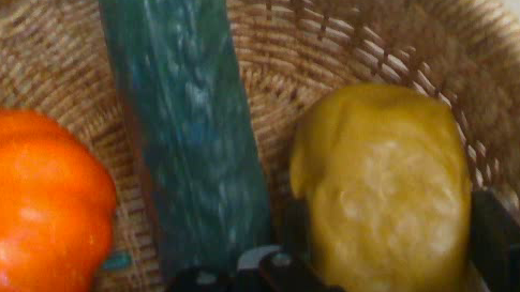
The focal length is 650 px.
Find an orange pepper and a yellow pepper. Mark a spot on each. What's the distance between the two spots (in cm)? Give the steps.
Orange pepper: pixel (20, 198), depth ≈ 19.9 cm
Yellow pepper: pixel (379, 168), depth ≈ 17.4 cm
Difference in the image plane ≈ 10.6 cm
Depth difference = 19.9 - 17.4 = 2.5 cm
Straight-line distance = sqrt(difference in the image plane^2 + depth difference^2) = sqrt(10.6^2 + 2.5^2) = 10.9 cm
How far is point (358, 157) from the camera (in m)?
0.176
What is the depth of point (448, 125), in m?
0.188
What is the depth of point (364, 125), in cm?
18.1
